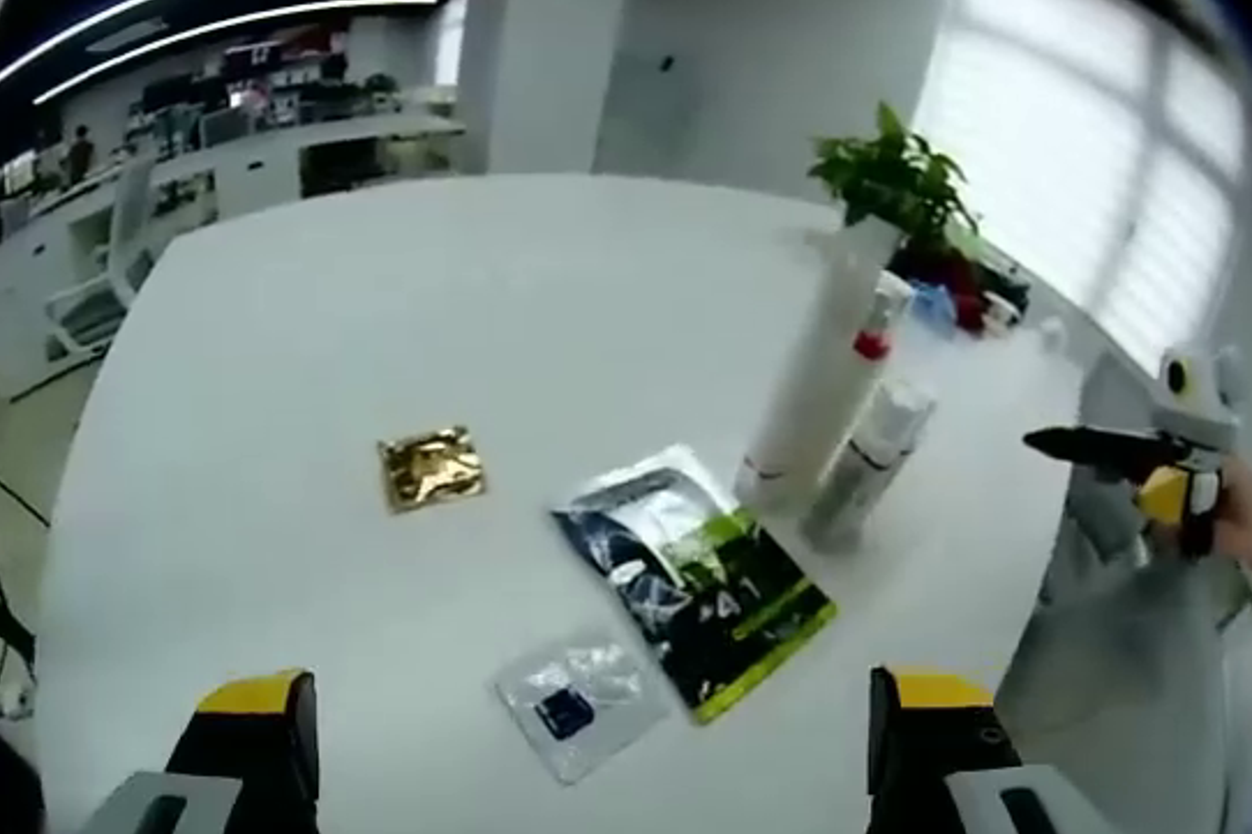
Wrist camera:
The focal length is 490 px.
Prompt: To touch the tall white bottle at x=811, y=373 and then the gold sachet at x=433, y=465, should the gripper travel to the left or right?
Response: left

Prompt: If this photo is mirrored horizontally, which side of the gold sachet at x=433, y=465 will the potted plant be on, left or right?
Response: left

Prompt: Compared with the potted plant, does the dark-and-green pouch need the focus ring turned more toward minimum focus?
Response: yes

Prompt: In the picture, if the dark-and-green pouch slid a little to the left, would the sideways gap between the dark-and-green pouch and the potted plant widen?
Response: yes

